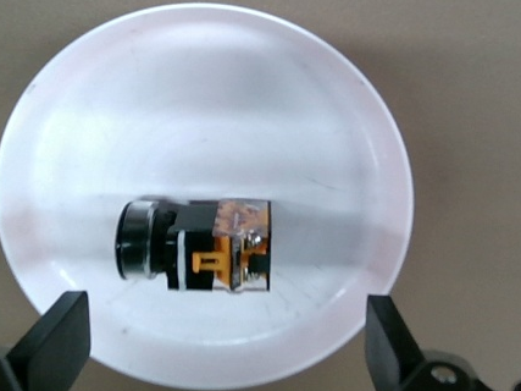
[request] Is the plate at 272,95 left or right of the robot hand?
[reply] Right
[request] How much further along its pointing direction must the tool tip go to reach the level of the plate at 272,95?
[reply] Around 0.055 metres
